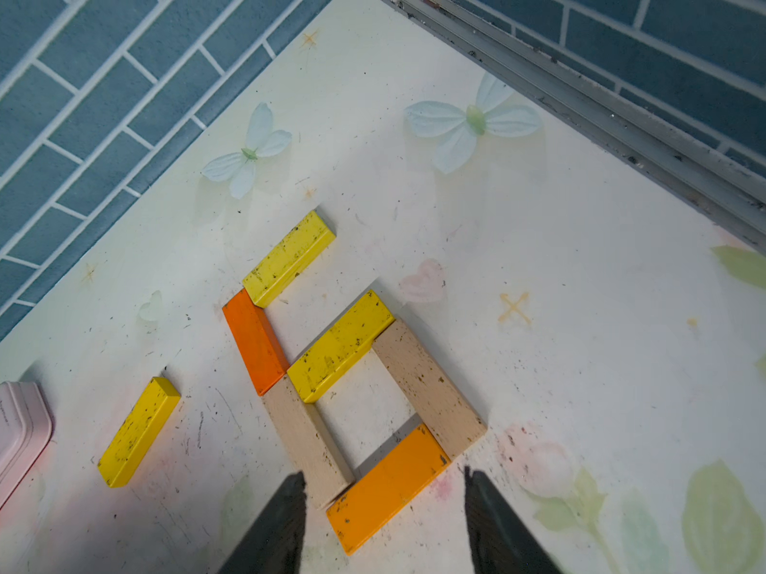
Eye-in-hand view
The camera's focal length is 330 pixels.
The estimate for the length of the amber block is 88 millimetres.
The distance from the camera to the amber block is 209 millimetres.
